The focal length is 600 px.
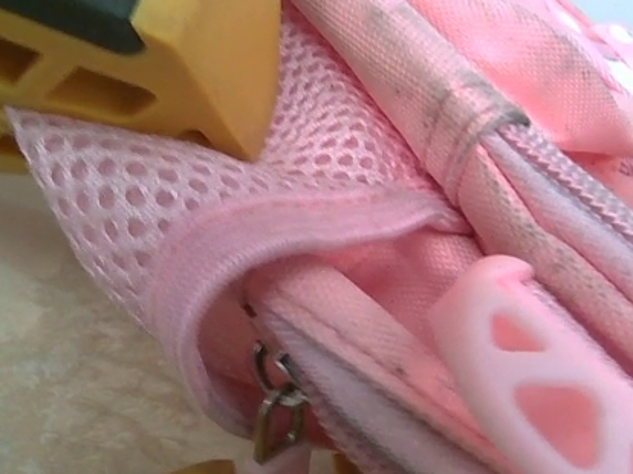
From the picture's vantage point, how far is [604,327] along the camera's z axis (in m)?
0.066

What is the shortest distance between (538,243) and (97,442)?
5.36 inches

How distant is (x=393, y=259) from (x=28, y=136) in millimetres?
44

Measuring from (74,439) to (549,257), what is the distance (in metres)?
0.139

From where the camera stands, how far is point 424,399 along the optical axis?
62mm

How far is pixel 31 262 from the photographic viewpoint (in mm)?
198

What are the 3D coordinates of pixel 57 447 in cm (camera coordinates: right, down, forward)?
(-7.0, 5.7, 15.4)

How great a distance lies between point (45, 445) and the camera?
0.504ft

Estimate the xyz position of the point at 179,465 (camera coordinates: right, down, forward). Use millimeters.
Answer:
(-38, 64, 162)

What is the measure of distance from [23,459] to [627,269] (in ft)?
0.486

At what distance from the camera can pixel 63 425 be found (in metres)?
0.159

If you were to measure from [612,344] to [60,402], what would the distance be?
0.148 meters

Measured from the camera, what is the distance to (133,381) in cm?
17.7

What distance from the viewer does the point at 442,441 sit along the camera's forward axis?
6.2 cm

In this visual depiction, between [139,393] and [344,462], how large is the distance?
0.353 feet

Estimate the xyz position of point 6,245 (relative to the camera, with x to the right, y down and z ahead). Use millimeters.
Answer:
(-107, 3, 200)

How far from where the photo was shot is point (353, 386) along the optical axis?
63 mm

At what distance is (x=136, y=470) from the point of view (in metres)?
0.157
